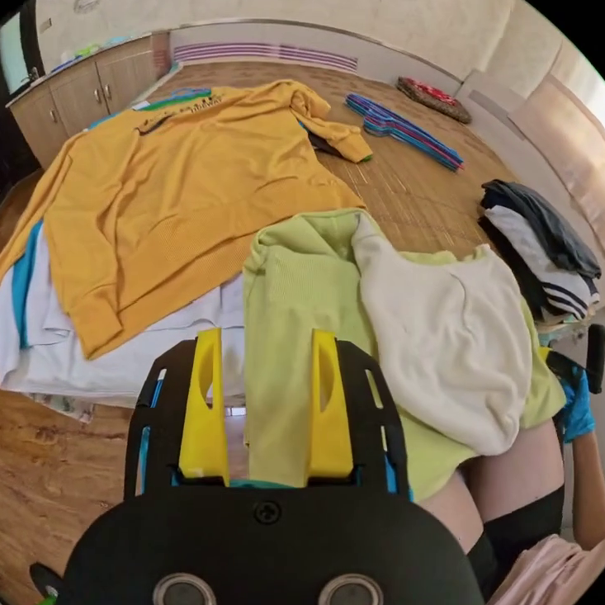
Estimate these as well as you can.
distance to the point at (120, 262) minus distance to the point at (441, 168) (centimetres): -37.7
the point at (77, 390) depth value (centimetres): 18.0
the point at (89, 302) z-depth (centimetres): 18.2
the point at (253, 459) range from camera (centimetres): 16.6
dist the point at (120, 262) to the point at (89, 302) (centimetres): 6.4
